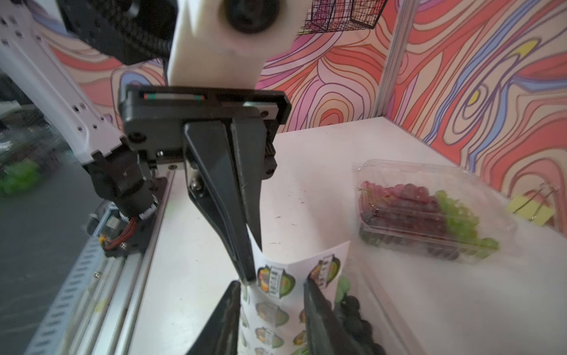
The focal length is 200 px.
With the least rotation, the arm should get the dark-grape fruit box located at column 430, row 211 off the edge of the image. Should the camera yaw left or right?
left
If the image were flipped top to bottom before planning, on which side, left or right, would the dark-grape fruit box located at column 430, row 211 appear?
right
